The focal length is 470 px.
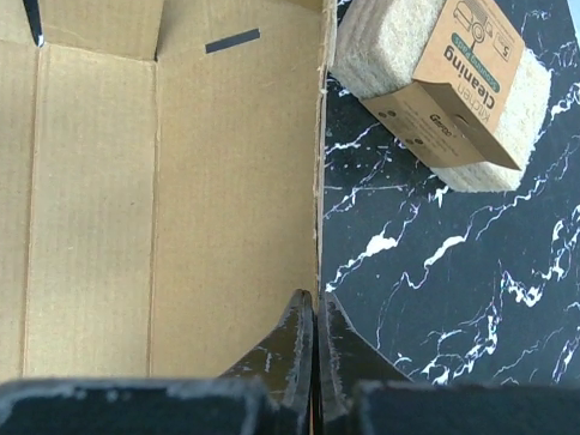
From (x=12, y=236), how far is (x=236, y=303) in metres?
0.093

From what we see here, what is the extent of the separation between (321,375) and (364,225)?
0.748ft

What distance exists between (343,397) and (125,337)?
0.524 feet

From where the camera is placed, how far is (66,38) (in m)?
0.205

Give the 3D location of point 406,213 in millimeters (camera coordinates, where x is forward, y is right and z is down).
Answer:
(325, 82, -2)

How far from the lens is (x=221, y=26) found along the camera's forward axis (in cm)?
19.8

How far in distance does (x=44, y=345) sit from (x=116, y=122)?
3.86 inches

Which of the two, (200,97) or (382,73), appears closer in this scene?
(200,97)

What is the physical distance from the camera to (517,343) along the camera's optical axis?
1.281 feet

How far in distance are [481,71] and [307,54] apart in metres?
0.168

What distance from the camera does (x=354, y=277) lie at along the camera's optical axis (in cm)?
29.7

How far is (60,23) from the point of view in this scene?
199 millimetres

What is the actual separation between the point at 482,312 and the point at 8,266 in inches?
12.76

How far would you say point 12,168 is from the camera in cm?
19.5

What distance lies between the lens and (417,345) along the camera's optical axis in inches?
12.77

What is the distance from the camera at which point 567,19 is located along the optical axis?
45.9 centimetres

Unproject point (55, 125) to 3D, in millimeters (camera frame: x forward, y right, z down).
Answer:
(203, -97, -38)

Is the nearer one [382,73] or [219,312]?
[219,312]

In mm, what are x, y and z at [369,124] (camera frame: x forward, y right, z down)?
(310, 53, -61)

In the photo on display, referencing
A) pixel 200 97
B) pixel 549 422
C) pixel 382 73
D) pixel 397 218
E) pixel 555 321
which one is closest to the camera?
pixel 549 422

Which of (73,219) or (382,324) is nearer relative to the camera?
(73,219)

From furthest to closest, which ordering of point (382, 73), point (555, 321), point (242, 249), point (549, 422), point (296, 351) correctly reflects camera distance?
point (555, 321), point (382, 73), point (242, 249), point (296, 351), point (549, 422)

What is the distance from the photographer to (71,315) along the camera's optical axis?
7.78 inches
